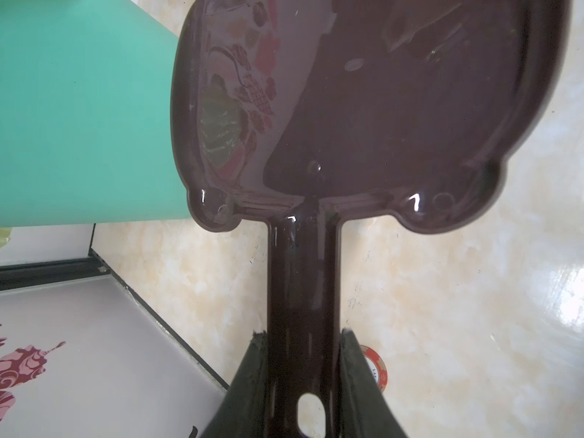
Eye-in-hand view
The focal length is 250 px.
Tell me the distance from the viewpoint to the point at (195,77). 11.2 centimeters
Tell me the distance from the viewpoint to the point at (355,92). 8.9 centimeters
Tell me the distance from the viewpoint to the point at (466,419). 18.1 centimeters
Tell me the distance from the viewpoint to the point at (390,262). 21.0 centimeters
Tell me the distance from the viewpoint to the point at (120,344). 40.8 centimeters
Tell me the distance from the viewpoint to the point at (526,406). 16.4 centimeters
